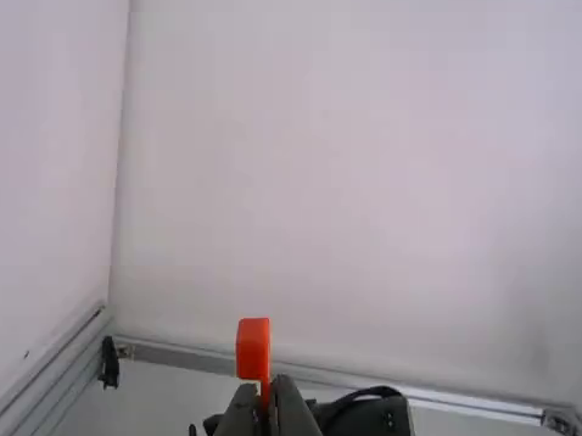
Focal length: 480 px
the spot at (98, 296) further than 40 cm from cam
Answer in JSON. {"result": true}
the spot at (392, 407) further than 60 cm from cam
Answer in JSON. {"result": false}
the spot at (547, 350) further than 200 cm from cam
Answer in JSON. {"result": false}
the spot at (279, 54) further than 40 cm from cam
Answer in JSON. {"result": true}
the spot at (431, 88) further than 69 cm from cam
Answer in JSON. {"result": true}
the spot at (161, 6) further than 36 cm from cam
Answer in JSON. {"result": true}
